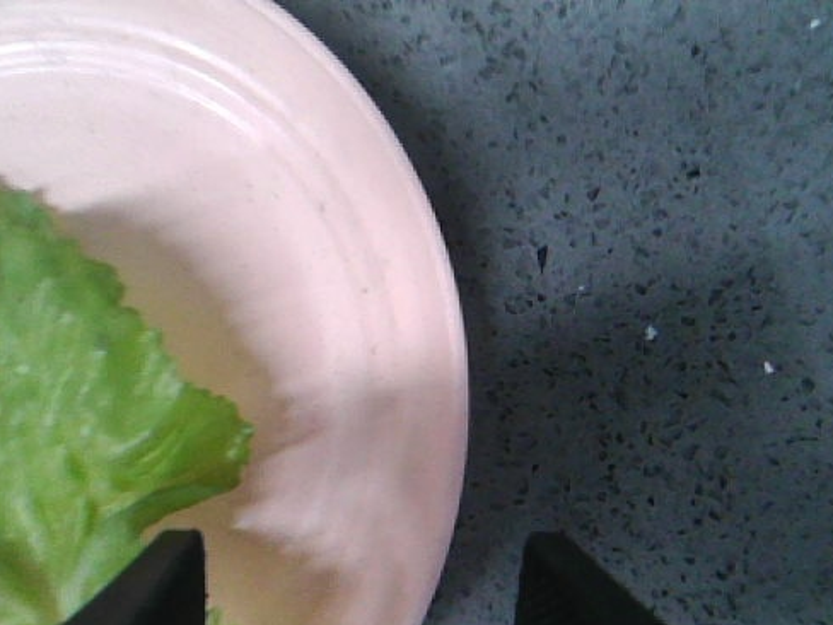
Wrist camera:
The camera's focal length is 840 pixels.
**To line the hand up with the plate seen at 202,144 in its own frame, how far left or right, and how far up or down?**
left: 3.5cm / up: 5.3cm

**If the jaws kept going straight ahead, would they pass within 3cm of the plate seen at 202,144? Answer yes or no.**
no

